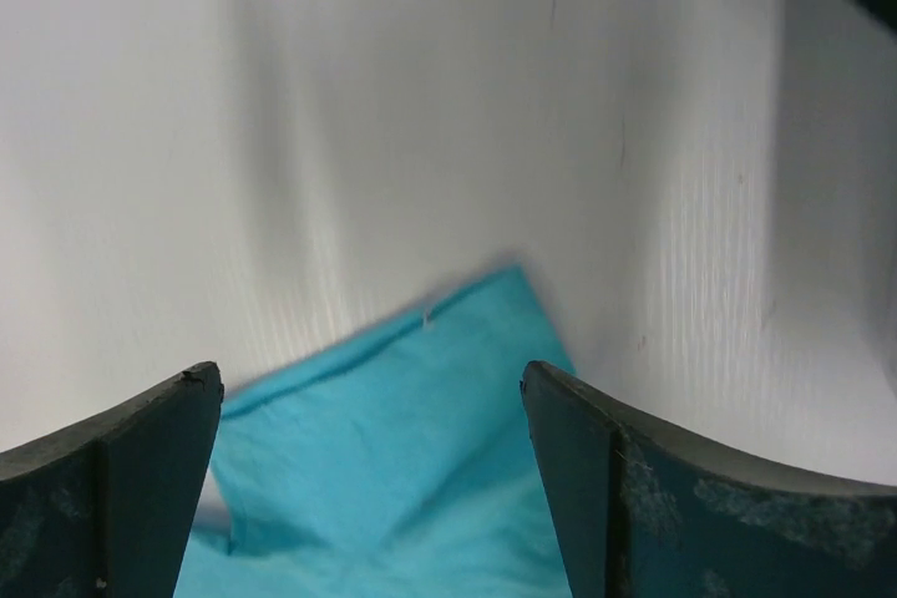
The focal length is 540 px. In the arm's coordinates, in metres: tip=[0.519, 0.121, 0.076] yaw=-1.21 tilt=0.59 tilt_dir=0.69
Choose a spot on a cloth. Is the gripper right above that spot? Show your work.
Cloth: at (374, 466)
Where the gripper would land: (409, 287)
Offset right in the image ≈ -0.014 m
Offset up in the image ≈ -0.086 m
Image right, in the arm's axes = (cos(yaw), sin(yaw)) = (cos(-1.21), sin(-1.21)) = (0.353, -0.936)
Image up, in the arm's axes = (-sin(yaw), cos(yaw)) = (0.936, 0.353)
Move = offset right × image right + offset up × image up = -0.014 × (0.353, -0.936) + (-0.086) × (0.936, 0.353) = (-0.085, -0.017) m
Target = tip + move = (0.519, 0.121) + (-0.085, -0.017) = (0.434, 0.104) m
Length of the move = √((-0.085)² + (-0.017)²) = 0.087 m
Lined up (within 0.02 m)? 0.087 ≥ 0.02, so no
